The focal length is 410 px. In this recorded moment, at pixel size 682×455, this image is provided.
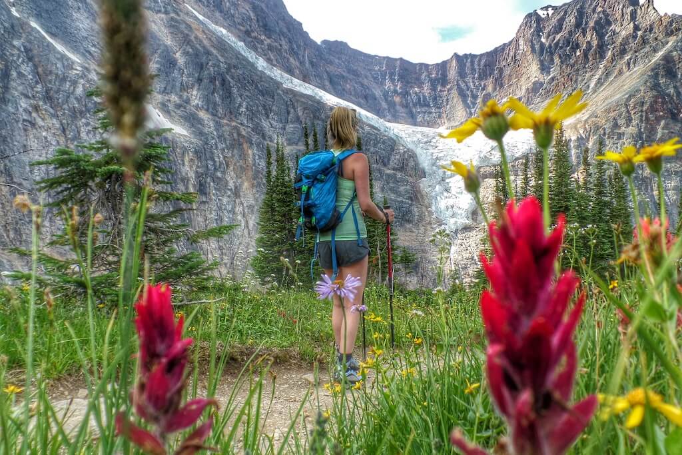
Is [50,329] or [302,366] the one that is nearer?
[50,329]

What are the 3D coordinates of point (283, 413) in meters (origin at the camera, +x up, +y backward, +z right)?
(-1.78, -3.88, -0.55)

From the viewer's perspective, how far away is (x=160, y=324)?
1.81ft

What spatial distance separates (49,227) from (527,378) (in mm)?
47329

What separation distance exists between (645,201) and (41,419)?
2035 millimetres

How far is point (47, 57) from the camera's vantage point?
45656mm

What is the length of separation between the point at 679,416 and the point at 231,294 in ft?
23.6

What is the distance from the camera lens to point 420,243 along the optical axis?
2945 inches

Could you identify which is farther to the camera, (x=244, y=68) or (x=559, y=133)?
(x=244, y=68)

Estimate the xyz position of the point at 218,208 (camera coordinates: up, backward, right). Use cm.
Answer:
(269, -5647, -1710)

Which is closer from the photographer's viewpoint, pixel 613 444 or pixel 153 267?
pixel 613 444

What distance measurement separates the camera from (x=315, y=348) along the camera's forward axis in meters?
5.63

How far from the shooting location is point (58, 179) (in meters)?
6.39

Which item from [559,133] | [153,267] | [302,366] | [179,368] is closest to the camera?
[179,368]

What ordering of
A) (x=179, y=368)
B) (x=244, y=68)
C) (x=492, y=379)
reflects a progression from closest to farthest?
(x=492, y=379) < (x=179, y=368) < (x=244, y=68)

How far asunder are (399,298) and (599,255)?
22160 millimetres

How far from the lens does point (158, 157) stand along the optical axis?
23.4 feet

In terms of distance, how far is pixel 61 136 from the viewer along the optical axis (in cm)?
4322

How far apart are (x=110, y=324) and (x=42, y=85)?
183 feet

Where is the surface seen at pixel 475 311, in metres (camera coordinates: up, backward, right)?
(-0.67, -3.24, 1.08)

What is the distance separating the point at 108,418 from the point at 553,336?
79 centimetres

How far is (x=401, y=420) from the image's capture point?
5.72 ft

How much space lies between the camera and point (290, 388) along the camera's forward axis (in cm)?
464
